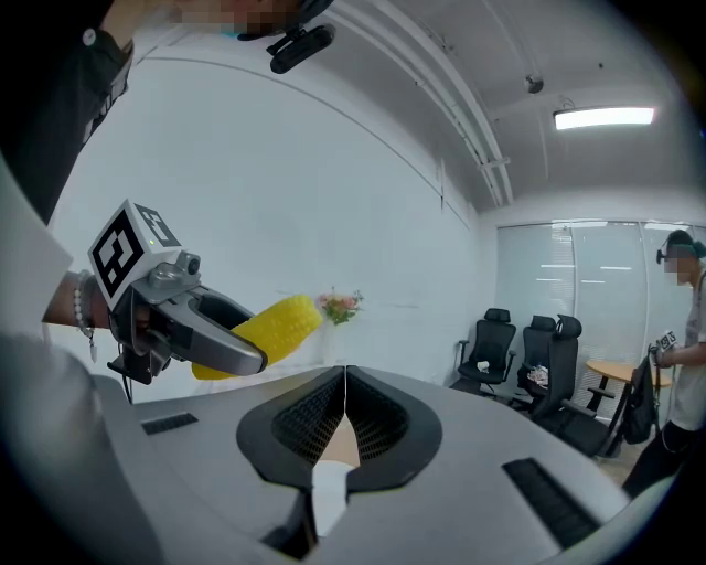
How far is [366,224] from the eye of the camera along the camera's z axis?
0.887 meters

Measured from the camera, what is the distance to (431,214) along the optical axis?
4.235 feet

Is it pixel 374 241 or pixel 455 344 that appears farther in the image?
pixel 455 344

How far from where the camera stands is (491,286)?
75.95 inches

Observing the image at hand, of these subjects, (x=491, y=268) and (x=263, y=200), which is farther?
(x=491, y=268)

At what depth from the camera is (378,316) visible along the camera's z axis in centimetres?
96.5

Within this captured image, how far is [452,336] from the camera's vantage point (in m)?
1.656

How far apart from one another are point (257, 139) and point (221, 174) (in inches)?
9.15

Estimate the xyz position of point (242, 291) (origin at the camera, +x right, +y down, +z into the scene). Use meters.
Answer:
(-0.413, 0.037, 0.561)

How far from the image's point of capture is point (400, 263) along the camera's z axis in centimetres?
106.1

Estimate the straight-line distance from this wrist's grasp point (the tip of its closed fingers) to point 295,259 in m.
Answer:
0.632

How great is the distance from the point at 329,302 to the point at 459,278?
63.60 inches

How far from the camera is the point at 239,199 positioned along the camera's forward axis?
1.745 ft

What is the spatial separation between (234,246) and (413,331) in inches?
47.64

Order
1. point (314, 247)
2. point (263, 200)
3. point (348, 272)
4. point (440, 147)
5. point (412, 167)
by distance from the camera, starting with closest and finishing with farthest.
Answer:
point (263, 200) → point (314, 247) → point (348, 272) → point (412, 167) → point (440, 147)

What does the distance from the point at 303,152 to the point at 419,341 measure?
1.463 metres

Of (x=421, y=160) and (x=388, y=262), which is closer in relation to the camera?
(x=388, y=262)

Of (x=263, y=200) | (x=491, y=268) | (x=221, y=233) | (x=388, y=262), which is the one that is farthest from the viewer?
(x=491, y=268)

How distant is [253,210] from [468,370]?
2.311 metres

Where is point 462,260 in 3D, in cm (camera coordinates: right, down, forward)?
(128.2, -24.4, 172.0)

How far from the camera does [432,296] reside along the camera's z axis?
1323 millimetres

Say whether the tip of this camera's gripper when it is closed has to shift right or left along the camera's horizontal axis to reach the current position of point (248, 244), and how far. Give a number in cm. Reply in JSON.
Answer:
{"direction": "left", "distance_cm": 38.6}

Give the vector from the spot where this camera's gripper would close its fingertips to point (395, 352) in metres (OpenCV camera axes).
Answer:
(0.304, 0.431, 0.969)

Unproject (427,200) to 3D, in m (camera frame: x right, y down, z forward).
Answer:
(0.631, -0.686, 1.248)

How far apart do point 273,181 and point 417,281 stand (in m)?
1.082

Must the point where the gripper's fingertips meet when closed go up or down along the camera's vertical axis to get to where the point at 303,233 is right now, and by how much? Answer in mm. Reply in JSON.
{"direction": "up", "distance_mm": 264}

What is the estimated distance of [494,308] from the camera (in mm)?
1841
